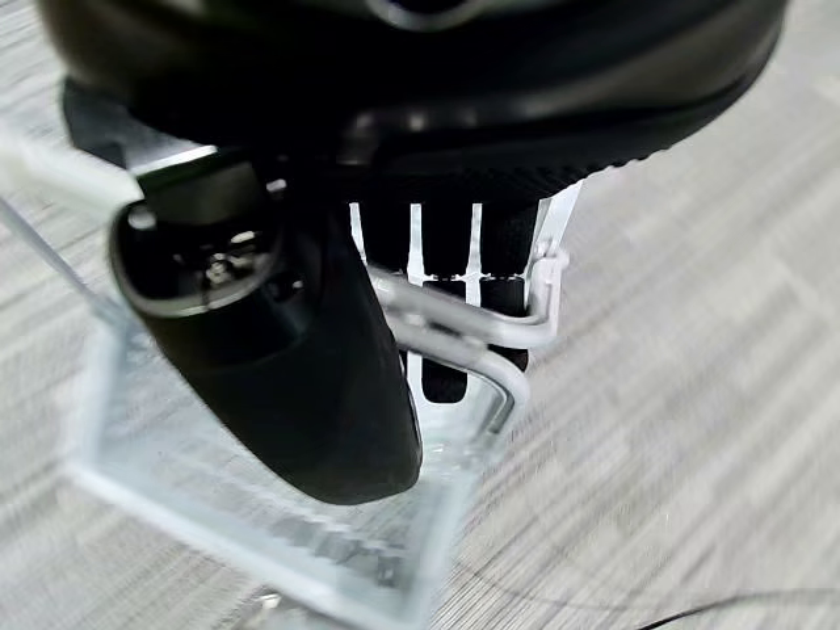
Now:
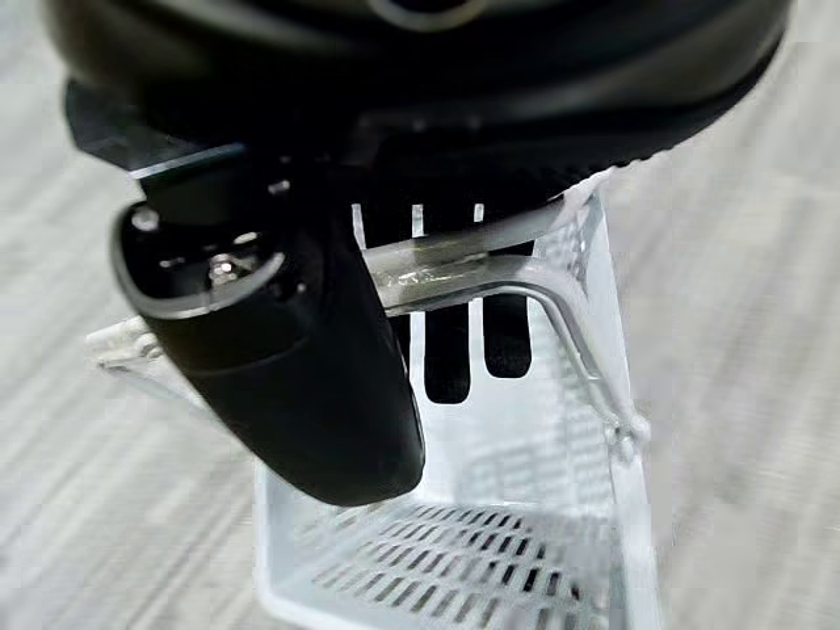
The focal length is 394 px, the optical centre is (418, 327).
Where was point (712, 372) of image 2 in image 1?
[648, 412]
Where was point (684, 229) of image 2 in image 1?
[677, 276]
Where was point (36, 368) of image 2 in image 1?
out of view
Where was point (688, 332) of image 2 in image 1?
[642, 371]
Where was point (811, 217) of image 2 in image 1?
[786, 308]
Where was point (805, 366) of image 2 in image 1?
[726, 435]
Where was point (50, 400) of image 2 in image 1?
out of view
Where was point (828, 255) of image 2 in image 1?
[786, 347]
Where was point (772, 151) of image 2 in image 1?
[779, 235]
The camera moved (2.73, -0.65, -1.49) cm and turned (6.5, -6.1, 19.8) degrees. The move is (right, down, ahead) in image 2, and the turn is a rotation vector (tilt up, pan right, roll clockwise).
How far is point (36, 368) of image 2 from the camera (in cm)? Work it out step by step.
Match in image 1: out of view, so can't triangulate
Estimated depth: about 85.7 cm
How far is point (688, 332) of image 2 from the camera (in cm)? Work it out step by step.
Match in image 1: (642, 371)
Lens distortion: small
Corrected for the turn = (642, 371) rotated by (-6.5, 6.1, -19.8) degrees = (713, 328)
Shift in x = 713 - 688 = 25 px
Pixels from centre = 713 - 418 = 295 px
Depth = (focal length * move right - pixels from centre * move ahead) / shift = (394 * 2.73 - 295 * (-1.49)) / 25 = (1075.62 - (-439.55)) / 25 = 1515.17 / 25 = 60.6 cm
